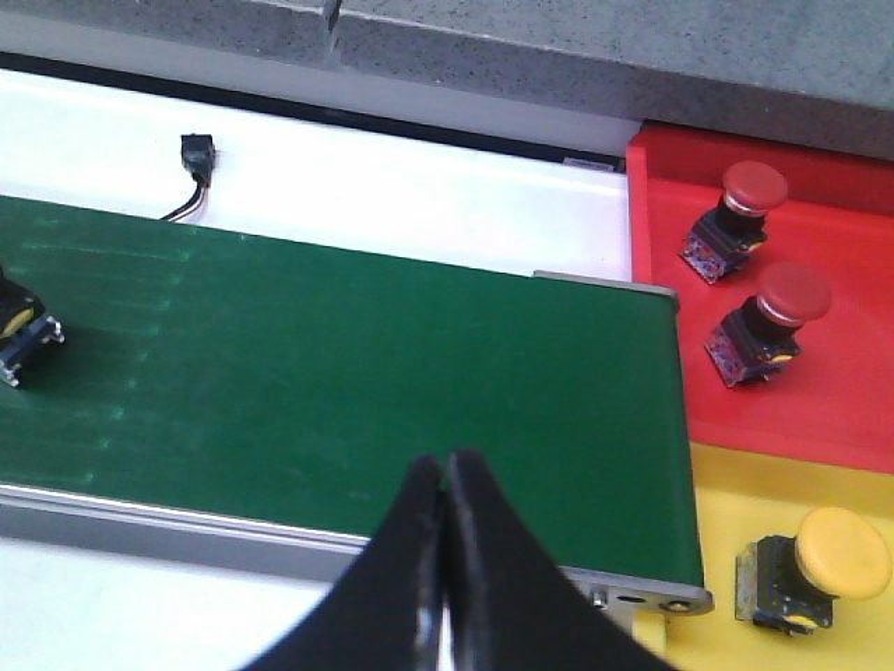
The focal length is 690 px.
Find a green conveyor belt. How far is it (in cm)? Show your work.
Position in the image: (249, 376)
Endpoints: (60, 347), (686, 440)
Size in pixels = √((686 − 60)² + (440 − 347)²) = 633 px
True size ≈ 28.7 cm
Depth = focal length × true size ÷ size in pixels = 690 × 28.7 ÷ 633 = 31.3 cm
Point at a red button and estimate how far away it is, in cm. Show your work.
Position in the image: (752, 182)
Endpoints: (734, 164), (777, 206)
Size in pixels = √((777 − 734)² + (206 − 164)²) = 60 px
True size ≈ 3.6 cm
Depth = focal length × true size ÷ size in pixels = 690 × 3.6 ÷ 60 = 41.4 cm
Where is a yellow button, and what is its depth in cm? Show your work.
Position in the image: (843, 555)
Endpoints: (843, 509), (843, 596)
Size in pixels = 596 − 509 = 87 px
True size ≈ 3.6 cm
Depth = focal length × true size ÷ size in pixels = 690 × 3.6 ÷ 87 = 28.6 cm
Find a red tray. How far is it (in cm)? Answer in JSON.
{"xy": [827, 408], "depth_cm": 41.0}
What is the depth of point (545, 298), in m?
0.355
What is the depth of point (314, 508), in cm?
28.1
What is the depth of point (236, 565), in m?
0.320
